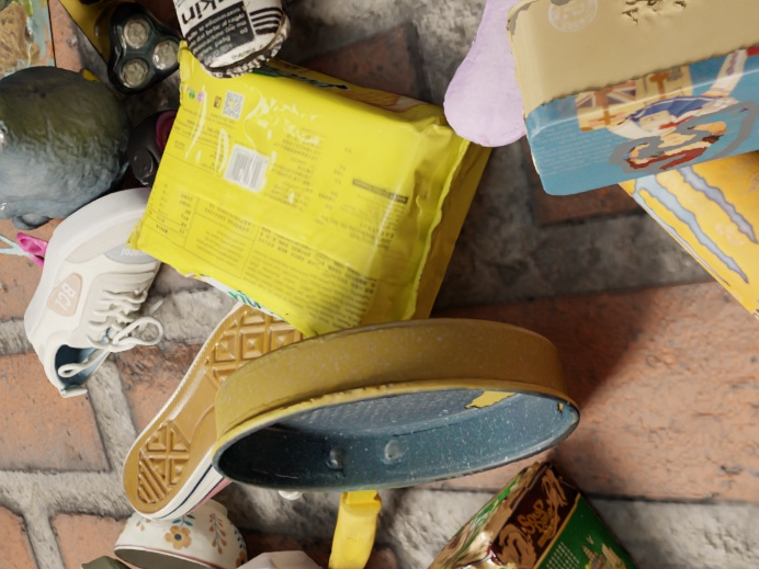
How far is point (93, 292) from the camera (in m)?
0.776
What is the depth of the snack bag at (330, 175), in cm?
62.5
